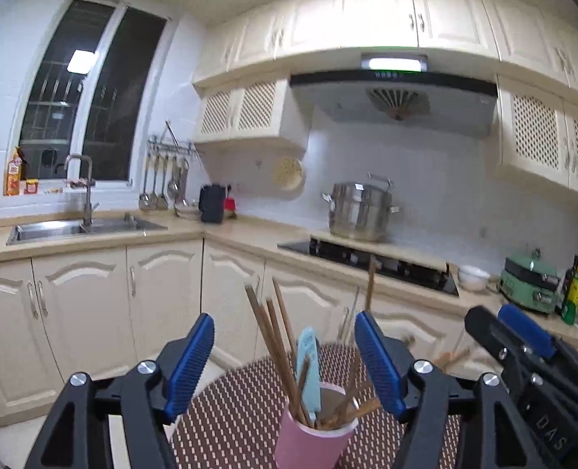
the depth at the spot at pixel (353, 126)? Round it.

Looking through the camera, the spot at pixel (353, 126) is about 133 cm away.

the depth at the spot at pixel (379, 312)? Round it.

Looking through the camera, the spot at pixel (379, 312) is about 78 cm away.

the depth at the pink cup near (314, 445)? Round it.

Looking through the camera, the pink cup near (314, 445) is about 18 cm away.

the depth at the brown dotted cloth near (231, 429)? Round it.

Looking through the camera, the brown dotted cloth near (231, 429) is about 26 cm away.

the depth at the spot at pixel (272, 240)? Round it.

Looking through the camera, the spot at pixel (272, 240) is about 119 cm away.

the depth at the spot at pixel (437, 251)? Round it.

Looking through the camera, the spot at pixel (437, 251) is about 113 cm away.

